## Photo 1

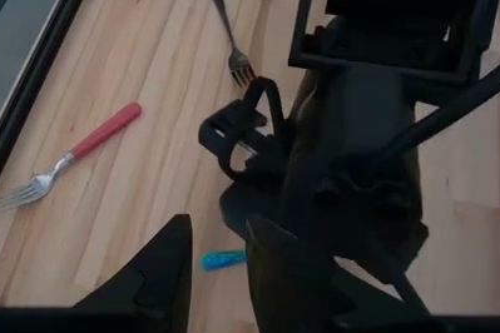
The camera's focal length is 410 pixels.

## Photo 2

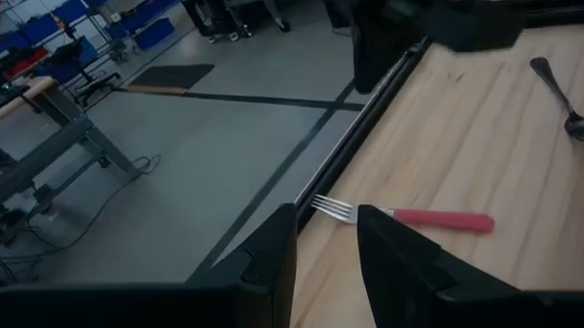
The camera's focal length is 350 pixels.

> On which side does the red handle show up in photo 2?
Right
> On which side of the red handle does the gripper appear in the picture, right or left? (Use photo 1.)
Right
